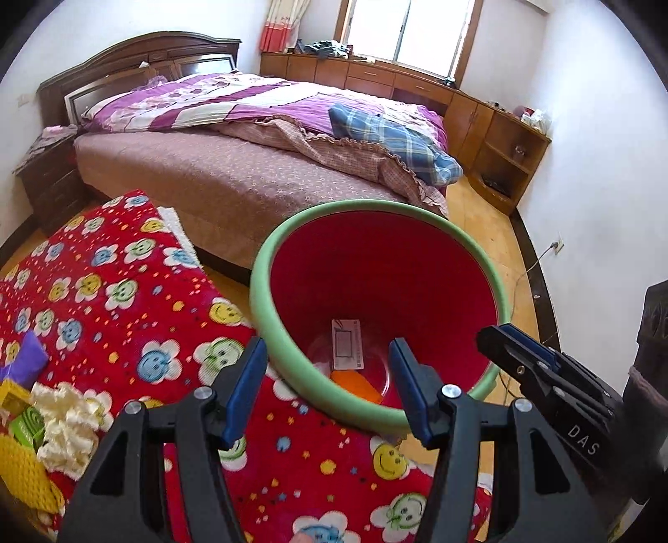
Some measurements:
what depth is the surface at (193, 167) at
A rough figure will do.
The camera is 59 cm from the surface at (193, 167).
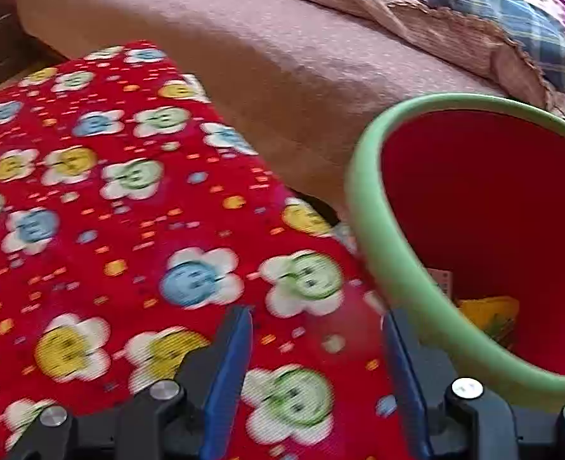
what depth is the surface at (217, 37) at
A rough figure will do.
The camera is 65 cm from the surface at (217, 37).
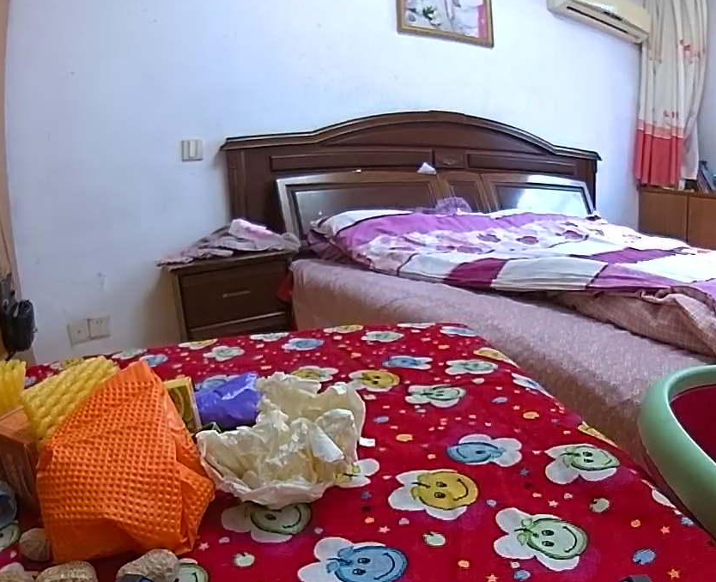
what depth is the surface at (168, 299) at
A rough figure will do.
The camera is 211 cm from the surface at (168, 299).
